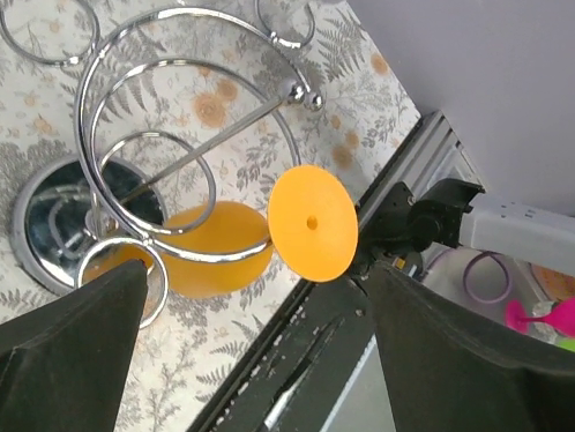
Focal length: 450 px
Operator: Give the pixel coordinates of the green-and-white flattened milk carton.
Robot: I can't see the green-and-white flattened milk carton here.
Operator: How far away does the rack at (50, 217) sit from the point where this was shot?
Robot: 398 millimetres
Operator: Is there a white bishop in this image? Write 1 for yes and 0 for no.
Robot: 0
